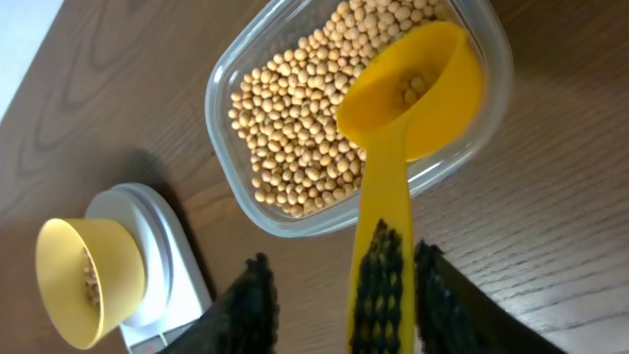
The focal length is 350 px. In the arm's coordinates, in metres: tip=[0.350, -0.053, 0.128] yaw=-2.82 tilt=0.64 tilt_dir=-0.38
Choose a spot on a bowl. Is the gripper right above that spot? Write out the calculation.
Bowl: pixel (70, 281)
Going straight down, the gripper lands at: (444, 211)
Offset right in the picture: about -0.358 m
Offset up in the picture: about -0.096 m
Picture right, in the arm's axes = (cos(yaw), sin(yaw)) = (cos(-2.82), sin(-2.82)) = (-0.949, -0.316)
Picture up, in the arm's axes = (-sin(yaw), cos(yaw)) = (0.316, -0.949)
Move = offset right * picture right + offset up * picture up = -0.358 * (-0.949, -0.316) + (-0.096) * (0.316, -0.949) = (0.309, 0.204) m
Target = tip + move = (0.350, -0.053) + (0.309, 0.204) = (0.659, 0.151) m
Distance to move = sqrt(0.309^2 + 0.204^2) = 0.370 m
Lined up (within 0.02 m)? 0.370 >= 0.02, so no
